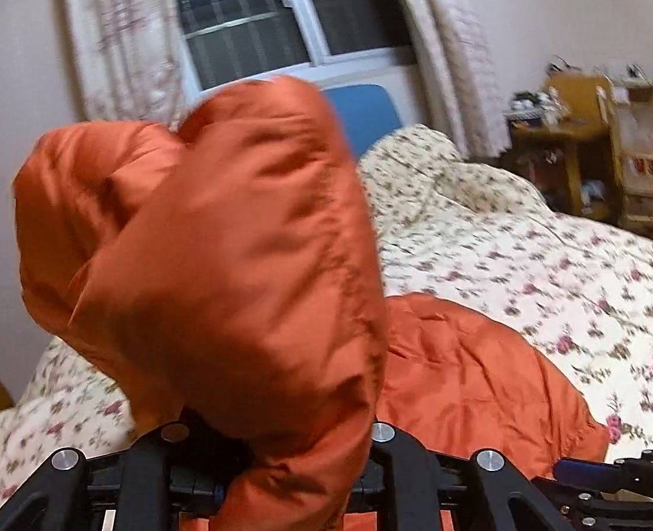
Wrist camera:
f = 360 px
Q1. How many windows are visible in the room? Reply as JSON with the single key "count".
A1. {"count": 1}

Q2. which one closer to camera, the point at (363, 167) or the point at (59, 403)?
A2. the point at (59, 403)

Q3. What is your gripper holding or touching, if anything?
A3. Puffy orange fabric

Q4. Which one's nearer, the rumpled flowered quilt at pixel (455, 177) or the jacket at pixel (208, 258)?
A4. the jacket

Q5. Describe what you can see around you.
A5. I'm in a bedroom, with a puffy orange garment or piece of padded fabric bunched up right in front of me. Behind it is a bed with floral bedding, below a window with patterned curtains. A cluttered wooden desk stands in the far corner.

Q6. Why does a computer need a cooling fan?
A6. A fan carries away the heat made by parts such as the processor, so they don't overheat.

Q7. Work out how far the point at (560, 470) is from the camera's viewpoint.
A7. 17.5 cm

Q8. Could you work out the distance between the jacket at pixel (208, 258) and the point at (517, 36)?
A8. 229.8 cm

